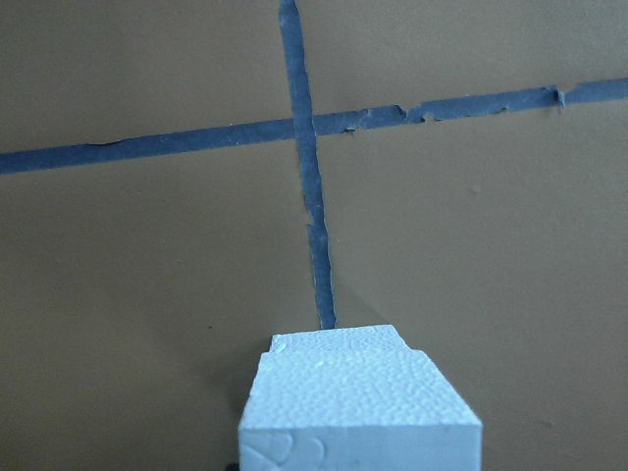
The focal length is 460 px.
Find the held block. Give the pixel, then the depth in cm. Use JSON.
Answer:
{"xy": [358, 402], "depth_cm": 13.3}

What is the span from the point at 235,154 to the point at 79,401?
0.479ft

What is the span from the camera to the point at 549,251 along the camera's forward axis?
0.23 metres

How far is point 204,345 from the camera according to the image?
0.23m

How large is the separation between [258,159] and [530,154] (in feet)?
0.44

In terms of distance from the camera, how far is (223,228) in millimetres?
224

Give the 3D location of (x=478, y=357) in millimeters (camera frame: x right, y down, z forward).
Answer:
(83, 61, 232)

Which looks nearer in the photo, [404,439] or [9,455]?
[404,439]

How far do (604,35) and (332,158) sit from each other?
0.15 m

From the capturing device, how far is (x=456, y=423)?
0.12 meters

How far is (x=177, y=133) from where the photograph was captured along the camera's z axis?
221 millimetres

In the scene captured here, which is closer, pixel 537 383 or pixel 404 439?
pixel 404 439

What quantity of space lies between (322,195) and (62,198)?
0.414 ft

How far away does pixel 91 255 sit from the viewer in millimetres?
223

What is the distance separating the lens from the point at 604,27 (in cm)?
22.4

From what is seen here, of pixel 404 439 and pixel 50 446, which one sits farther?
pixel 50 446

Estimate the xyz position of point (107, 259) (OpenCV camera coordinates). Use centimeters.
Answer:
(-10.1, 1.0, 22.4)

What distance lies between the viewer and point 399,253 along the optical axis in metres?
0.23
